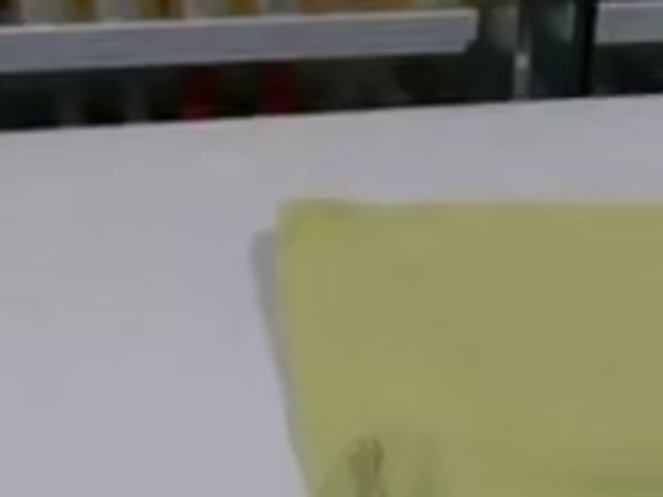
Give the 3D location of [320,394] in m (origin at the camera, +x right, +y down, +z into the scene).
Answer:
(-0.003, 0.044, 0.315)

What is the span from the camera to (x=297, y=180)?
47.1cm

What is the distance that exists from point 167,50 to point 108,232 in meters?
0.619

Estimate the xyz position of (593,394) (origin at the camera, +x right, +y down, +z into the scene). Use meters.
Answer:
(0.079, 0.044, 0.316)

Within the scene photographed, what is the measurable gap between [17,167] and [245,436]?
0.774 feet

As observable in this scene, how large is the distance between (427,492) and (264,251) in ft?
0.518

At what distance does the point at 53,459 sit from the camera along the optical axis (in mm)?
294

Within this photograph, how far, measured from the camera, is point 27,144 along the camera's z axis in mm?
515

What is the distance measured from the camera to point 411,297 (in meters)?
0.368

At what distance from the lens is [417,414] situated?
1.007 ft

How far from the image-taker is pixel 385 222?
1.362 ft

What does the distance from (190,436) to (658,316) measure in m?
0.163

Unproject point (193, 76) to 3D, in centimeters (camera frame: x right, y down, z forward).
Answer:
(-14.6, -17.9, 119.1)

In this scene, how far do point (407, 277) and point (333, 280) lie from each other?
2.6 cm

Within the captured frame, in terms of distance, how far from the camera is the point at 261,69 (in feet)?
3.936

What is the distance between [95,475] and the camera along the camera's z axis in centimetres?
28.6

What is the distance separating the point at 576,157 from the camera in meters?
0.497
